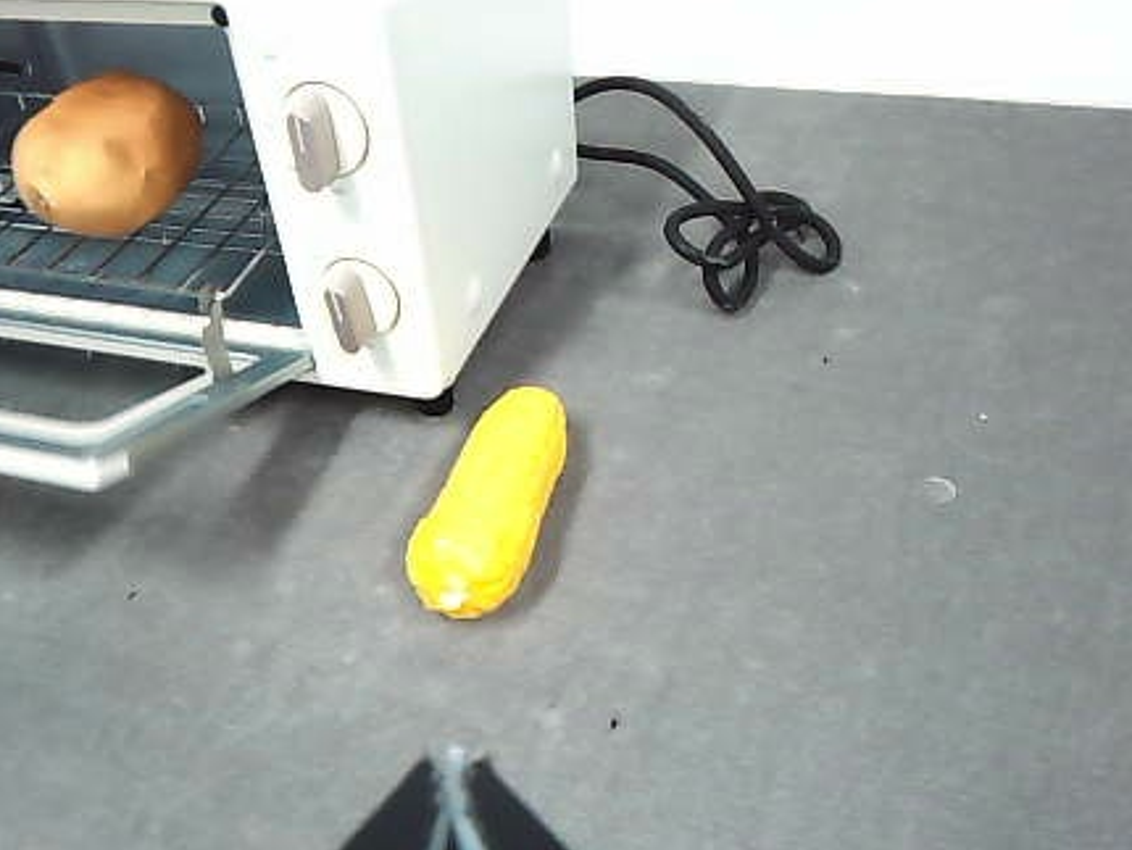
Let's figure out how wide the cob is.
43 mm
What's the distance between the potato located at column 106, row 153 and the oven located at column 414, row 88?
141 mm
How far back from the lens is the cob?
465 mm
From the camera, how far is the oven?
450 mm
